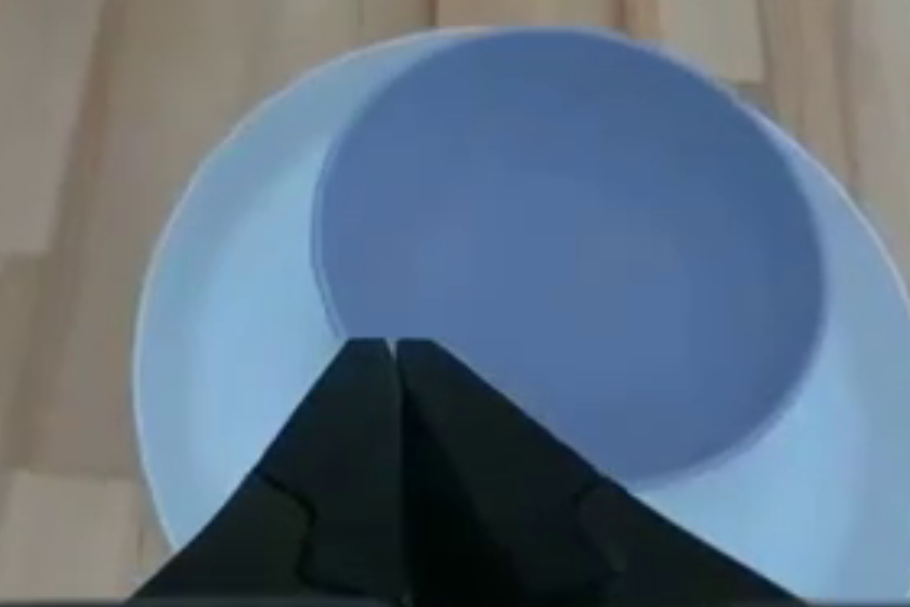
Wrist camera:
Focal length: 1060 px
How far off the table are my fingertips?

The tips are 24.9 cm up.

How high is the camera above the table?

The camera is at 35.5 cm.

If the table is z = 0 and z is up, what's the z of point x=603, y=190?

Its height is 3.2 cm.

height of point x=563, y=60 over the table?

Its height is 7.1 cm.

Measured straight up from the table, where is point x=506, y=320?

It's 1.5 cm up.

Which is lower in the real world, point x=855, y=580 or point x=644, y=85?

Point x=855, y=580 is lower.

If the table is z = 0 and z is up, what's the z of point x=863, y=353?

It's 1.7 cm up.

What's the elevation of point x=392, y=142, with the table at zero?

It's 6.4 cm up.

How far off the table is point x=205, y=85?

It's 0.0 cm up.

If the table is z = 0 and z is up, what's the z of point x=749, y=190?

Its height is 6.8 cm.

